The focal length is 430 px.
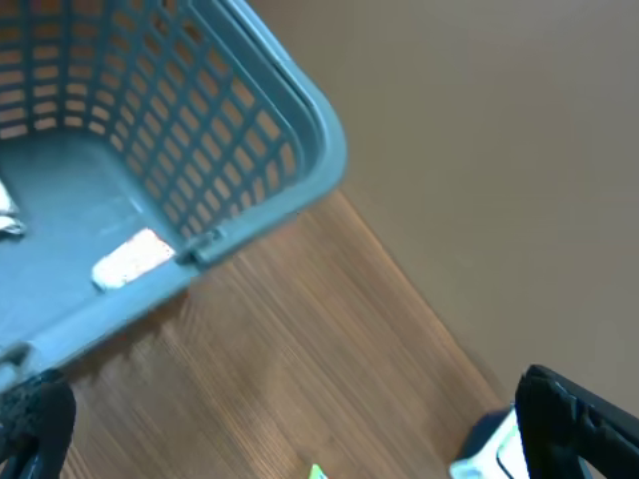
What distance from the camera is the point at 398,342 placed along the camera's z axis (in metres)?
0.64

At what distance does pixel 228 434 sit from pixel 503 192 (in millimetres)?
444

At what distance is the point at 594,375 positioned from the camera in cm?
59.4

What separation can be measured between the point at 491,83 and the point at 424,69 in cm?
8.9

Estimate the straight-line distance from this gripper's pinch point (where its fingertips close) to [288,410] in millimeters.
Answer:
441

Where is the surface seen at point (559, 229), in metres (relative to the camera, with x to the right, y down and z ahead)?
(0.295, -0.012, 0.545)

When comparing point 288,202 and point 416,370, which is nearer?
point 288,202

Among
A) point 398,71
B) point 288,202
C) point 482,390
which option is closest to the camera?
point 288,202

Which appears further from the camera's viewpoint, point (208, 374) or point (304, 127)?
point (208, 374)

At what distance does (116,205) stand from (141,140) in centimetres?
7.9

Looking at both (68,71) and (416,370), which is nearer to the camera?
(68,71)

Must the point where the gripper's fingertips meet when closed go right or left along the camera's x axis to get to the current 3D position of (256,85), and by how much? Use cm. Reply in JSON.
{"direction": "left", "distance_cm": 4.5}

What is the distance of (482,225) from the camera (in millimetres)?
605

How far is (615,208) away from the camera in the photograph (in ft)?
1.63

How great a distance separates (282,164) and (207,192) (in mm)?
117

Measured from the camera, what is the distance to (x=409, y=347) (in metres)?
0.65

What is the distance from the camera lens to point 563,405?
0.266ft

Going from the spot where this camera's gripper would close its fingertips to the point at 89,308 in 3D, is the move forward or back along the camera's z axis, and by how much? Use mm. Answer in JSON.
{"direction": "forward", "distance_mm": 91}

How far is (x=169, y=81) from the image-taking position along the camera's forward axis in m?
0.40

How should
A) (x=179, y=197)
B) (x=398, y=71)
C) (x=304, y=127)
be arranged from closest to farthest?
1. (x=304, y=127)
2. (x=179, y=197)
3. (x=398, y=71)

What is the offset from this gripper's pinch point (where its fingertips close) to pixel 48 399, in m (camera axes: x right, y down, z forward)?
(-0.047, -0.002, -0.014)

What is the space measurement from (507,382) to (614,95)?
0.43 metres

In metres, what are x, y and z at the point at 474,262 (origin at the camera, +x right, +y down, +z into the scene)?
(0.224, 0.034, 0.637)

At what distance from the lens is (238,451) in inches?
17.77

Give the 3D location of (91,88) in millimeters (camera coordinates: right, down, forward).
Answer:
(-237, -157, 434)

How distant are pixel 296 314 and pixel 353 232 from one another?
0.20 meters

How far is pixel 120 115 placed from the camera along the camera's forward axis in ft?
1.49
